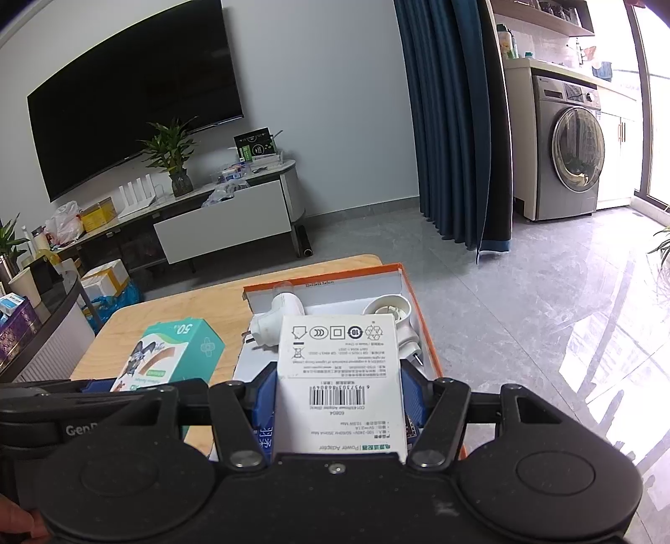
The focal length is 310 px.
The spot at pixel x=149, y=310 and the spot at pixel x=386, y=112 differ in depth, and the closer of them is the spot at pixel x=149, y=310.
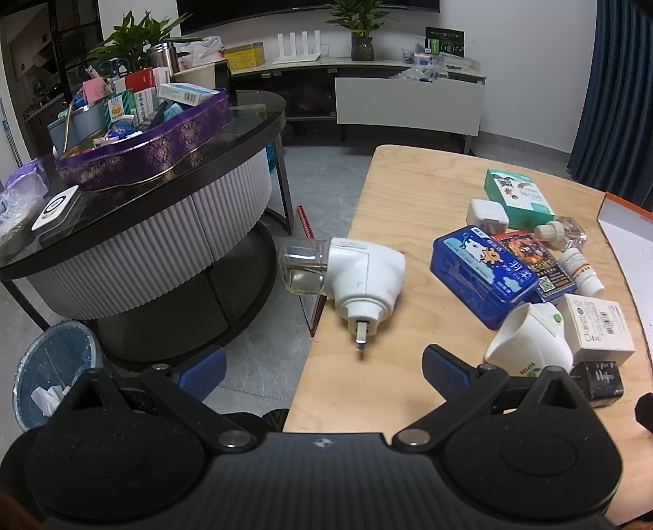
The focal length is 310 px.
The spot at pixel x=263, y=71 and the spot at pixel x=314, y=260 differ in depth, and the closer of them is the spot at pixel x=314, y=260.
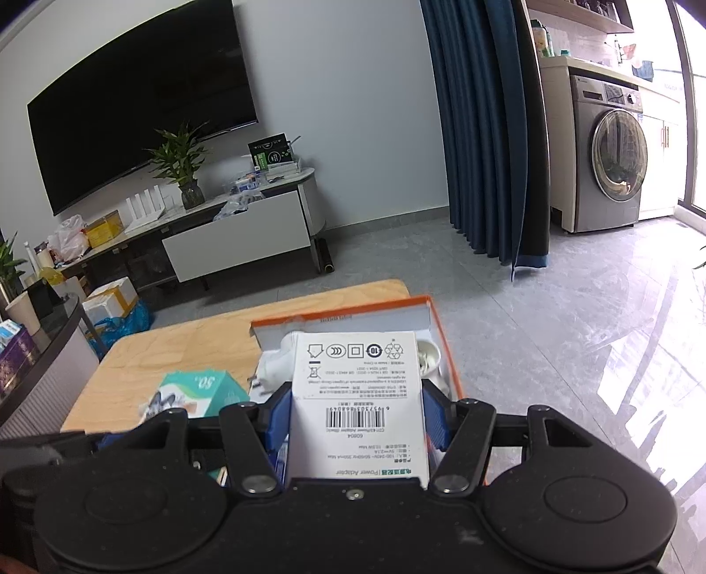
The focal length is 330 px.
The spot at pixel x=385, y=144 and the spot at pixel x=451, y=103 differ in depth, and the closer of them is the spot at pixel x=451, y=103.
